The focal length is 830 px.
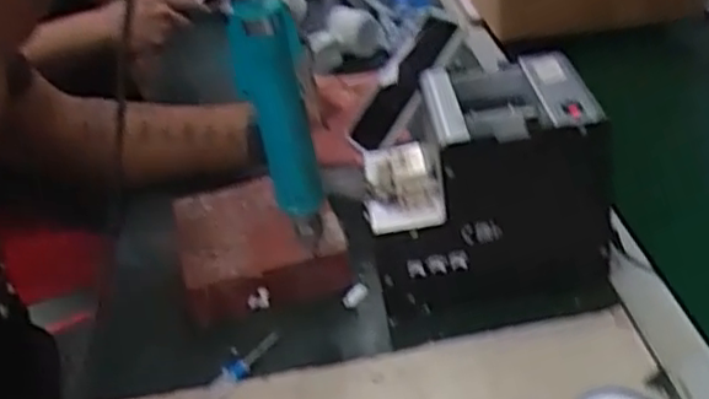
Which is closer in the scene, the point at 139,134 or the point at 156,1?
the point at 139,134

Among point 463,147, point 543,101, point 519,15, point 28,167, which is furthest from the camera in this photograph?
point 519,15

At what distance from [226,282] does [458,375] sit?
0.202 meters

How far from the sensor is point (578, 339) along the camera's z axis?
0.596 metres

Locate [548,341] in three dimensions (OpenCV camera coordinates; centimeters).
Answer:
(14.3, 10.5, 59.7)

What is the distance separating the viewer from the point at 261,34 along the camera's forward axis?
556 millimetres

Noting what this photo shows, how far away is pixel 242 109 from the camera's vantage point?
0.849 m

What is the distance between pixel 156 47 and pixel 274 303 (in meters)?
0.525

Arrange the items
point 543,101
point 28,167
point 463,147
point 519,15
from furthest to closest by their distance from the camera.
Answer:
point 519,15, point 28,167, point 543,101, point 463,147

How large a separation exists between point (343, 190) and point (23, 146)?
0.298 metres

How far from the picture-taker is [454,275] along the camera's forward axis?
63.4 cm

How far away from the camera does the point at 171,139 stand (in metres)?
0.858

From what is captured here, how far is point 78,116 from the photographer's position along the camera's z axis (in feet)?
2.752

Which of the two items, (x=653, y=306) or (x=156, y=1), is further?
(x=156, y=1)

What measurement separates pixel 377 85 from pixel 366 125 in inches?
1.66

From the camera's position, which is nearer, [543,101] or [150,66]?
[543,101]

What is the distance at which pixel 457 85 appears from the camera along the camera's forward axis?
0.683 metres

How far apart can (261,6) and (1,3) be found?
0.258m

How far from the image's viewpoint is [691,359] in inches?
22.67

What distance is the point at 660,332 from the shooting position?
0.616 meters

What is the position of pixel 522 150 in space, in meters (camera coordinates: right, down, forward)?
(0.119, -0.035, 0.582)

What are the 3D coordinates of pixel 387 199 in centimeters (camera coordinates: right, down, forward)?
(2.7, 0.0, 65.1)

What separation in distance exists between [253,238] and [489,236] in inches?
8.83
